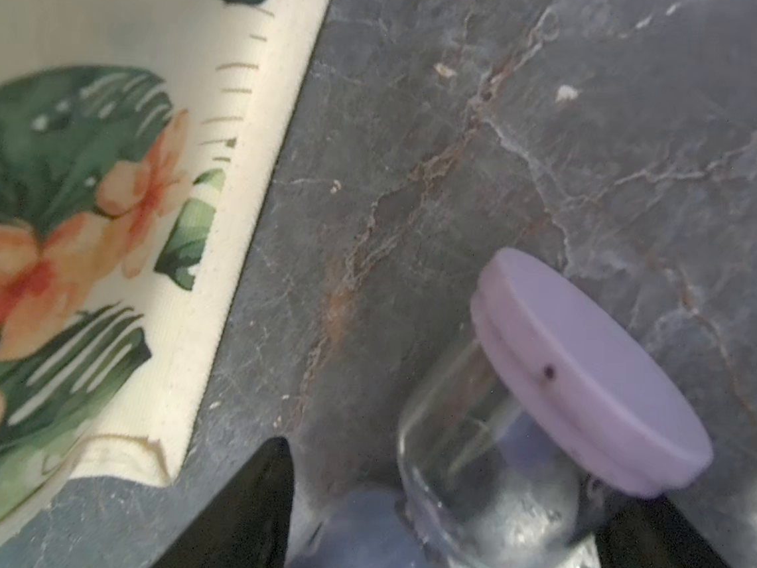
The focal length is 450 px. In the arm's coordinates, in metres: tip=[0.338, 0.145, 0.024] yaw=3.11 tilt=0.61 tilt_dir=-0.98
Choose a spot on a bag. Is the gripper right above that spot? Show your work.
Bag: pixel (24, 245)
Where the gripper would land: (469, 443)
Gap right in the image ~ -0.063 m
Gap up in the image ~ 0.045 m
Image right, in the arm's axes = (cos(yaw), sin(yaw)) = (cos(3.11), sin(3.11)) = (-1.000, 0.032)
Image up, in the arm's axes = (-sin(yaw), cos(yaw)) = (-0.032, -1.000)
Move = gap right * image right + gap up * image up = -0.063 * (-1.000, 0.032) + 0.045 * (-0.032, -1.000) = (0.062, -0.047) m
New position = tip + move = (0.338, 0.145) + (0.062, -0.047) = (0.400, 0.098) m
Distance to move = sqrt(0.062**2 + (-0.047)**2) = 0.078 m
Lined up (within 0.02 m)? 0.078 >= 0.02, so no
